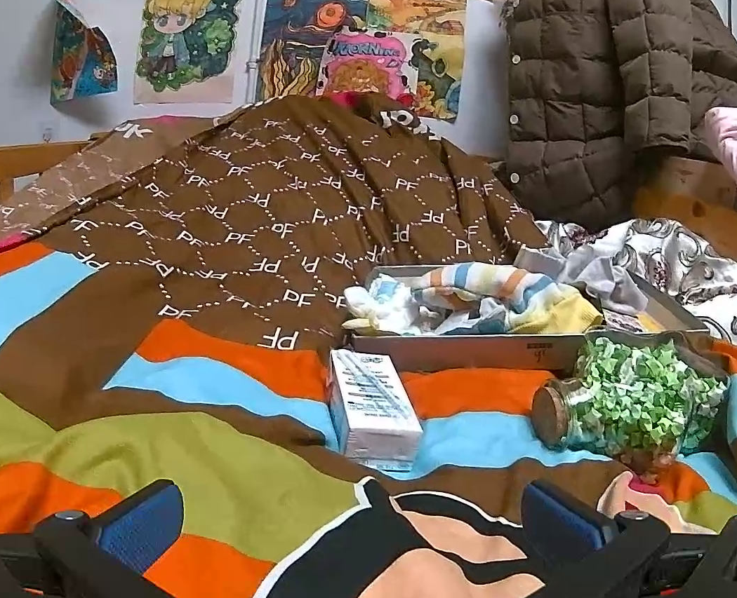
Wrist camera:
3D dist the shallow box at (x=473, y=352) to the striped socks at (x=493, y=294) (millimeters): 61
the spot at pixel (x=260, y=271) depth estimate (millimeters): 607
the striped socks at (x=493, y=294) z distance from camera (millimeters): 487
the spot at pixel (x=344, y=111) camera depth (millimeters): 1016
